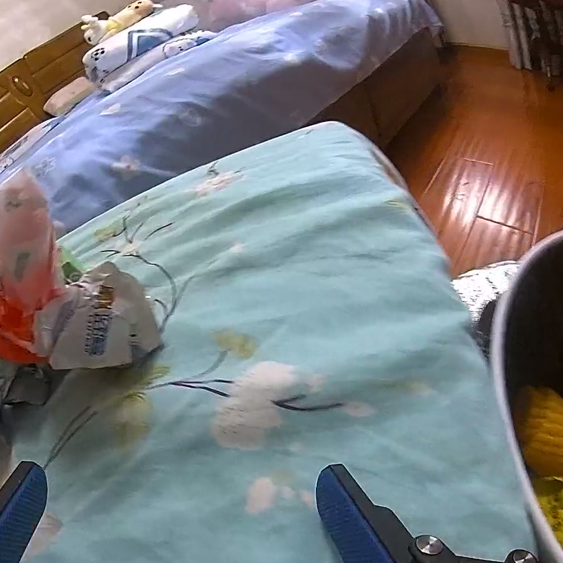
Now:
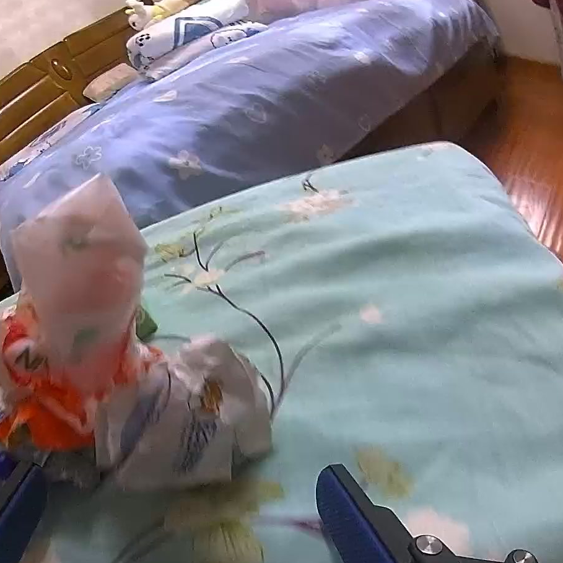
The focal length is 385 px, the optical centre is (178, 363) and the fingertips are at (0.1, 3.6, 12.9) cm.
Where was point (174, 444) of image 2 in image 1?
[83, 330]
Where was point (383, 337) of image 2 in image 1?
[244, 260]
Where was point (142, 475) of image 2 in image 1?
[65, 356]
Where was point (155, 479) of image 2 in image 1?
[75, 361]
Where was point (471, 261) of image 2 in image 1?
[320, 200]
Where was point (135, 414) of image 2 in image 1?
[60, 316]
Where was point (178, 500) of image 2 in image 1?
[100, 392]
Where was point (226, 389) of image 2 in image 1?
[117, 293]
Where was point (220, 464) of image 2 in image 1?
[122, 352]
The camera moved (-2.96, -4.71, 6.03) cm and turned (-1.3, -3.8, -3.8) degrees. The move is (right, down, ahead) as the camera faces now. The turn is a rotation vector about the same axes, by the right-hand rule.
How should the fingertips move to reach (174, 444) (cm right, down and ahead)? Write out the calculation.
Match in image 1: (83, 330)
Lens distortion: small
Corrected for the turn = (83, 330) rotated by (1.3, 3.8, 3.8) degrees = (112, 316)
Disparity in y = 316 − 444 = -128 px
Pixels from centre = 316 − 363 = -47 px
Depth = (focal length × move down − pixels from centre × move ahead) ÷ disparity = (385 × (-4.71) − (-47) × 6.03) ÷ (-128) = (-1813.35 − (-283.41)) ÷ (-128) = -1529.94 ÷ (-128) = 12.0 cm
Right of the camera = (x − centre x) × depth ÷ focal length = (174 − 178) × 12.0 ÷ 385 = -0.1 cm
Down from the camera = (y − centre y) × depth ÷ focal length = (444 − 363) × 12.0 ÷ 385 = 2.5 cm
Offset = (right, down, depth) − fingertips = (-0.1, 2.5, 12.0) − (0.1, 3.6, 12.9) = (-0.2, -1.1, -0.9) cm
Between the fingers? maybe
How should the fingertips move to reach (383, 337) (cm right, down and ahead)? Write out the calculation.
Match in image 1: (244, 260)
Lens distortion: too large to triangulate
Estimated depth ≈ 14.0 cm
Right of the camera ≈ 8.3 cm
Down from the camera ≈ -1.1 cm
Offset = (right, down, depth) − fingertips = (8.3, -1.1, 14.0) − (0.1, 3.6, 12.9) = (8.2, -4.7, 1.1) cm
Between the fingers? no
